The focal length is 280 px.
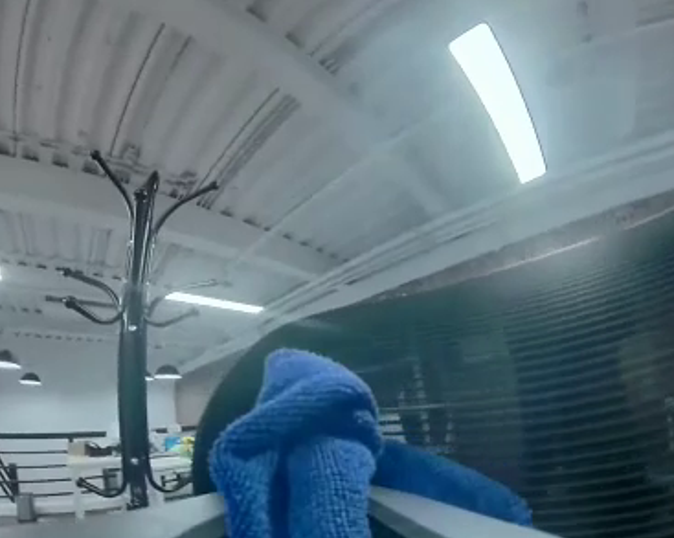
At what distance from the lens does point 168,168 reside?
203.7 centimetres

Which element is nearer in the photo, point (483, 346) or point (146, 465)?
point (483, 346)

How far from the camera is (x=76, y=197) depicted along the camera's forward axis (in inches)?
66.82

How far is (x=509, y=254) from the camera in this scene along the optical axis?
247.2 centimetres

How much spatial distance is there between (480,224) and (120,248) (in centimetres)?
379.4

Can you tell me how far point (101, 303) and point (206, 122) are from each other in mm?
3034

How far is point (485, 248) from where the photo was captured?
257.8 cm

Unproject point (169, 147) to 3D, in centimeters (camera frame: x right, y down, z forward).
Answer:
(-120.1, -96.2, 187.9)

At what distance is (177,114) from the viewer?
167.5 cm

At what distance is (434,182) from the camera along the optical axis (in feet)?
8.327

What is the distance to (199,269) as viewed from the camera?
3466 mm

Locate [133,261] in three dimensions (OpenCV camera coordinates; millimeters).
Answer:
(-398, -34, 477)

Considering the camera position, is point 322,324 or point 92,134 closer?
point 322,324

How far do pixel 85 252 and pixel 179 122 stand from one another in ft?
7.182

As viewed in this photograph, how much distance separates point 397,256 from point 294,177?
1.347 metres

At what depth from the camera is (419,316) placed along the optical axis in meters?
0.125

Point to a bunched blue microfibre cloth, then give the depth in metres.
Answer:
(303,487), 0.057 metres

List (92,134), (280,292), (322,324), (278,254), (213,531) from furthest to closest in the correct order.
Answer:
1. (280,292)
2. (278,254)
3. (92,134)
4. (322,324)
5. (213,531)
